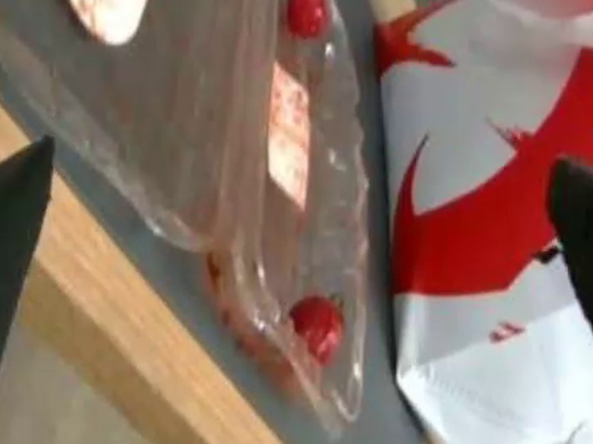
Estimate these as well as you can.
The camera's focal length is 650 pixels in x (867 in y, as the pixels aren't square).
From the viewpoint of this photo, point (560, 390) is 0.448 m away.
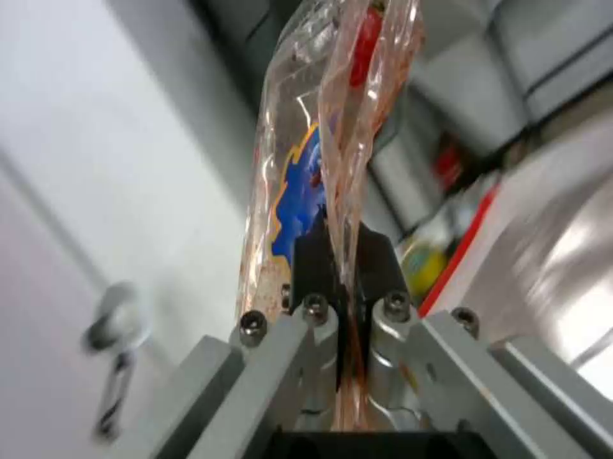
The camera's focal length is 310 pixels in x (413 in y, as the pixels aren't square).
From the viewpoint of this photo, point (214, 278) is 0.788 m away.
